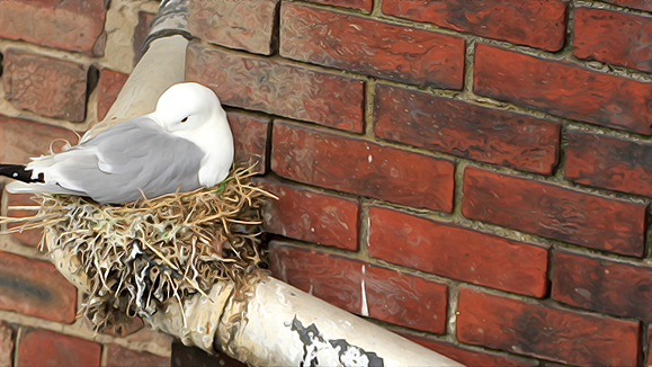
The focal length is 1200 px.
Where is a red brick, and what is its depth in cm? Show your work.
Pixel: (465, 128)
Edges: (375, 107), (557, 149)
Size in the image = sqrt((557 - 375)^2 + (149 - 107)^2) = 187 px
True size ≈ 22.2 cm
Depth = focal length * true size / size in the image = 1200 * 22.2 / 187 = 142.5 cm
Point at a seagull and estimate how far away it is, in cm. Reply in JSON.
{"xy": [137, 154], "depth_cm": 140.7}
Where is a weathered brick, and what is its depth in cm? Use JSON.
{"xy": [645, 292], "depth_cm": 140.5}
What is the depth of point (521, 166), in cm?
141.6
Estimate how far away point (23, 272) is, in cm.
193.3
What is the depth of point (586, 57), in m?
1.38
